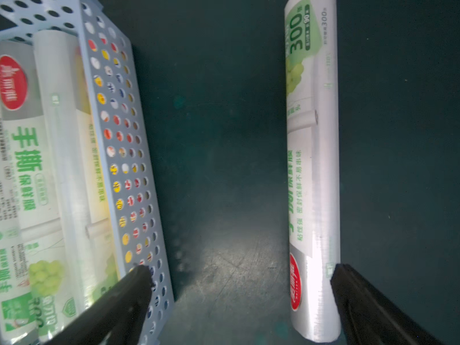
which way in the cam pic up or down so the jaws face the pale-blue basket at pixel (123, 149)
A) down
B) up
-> B) up
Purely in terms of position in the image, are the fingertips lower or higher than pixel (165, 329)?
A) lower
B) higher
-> B) higher
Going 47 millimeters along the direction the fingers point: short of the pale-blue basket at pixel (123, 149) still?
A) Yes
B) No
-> A) Yes
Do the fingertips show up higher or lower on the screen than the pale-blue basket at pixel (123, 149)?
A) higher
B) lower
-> B) lower
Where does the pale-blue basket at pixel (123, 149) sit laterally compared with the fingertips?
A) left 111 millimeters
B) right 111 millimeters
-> A) left 111 millimeters
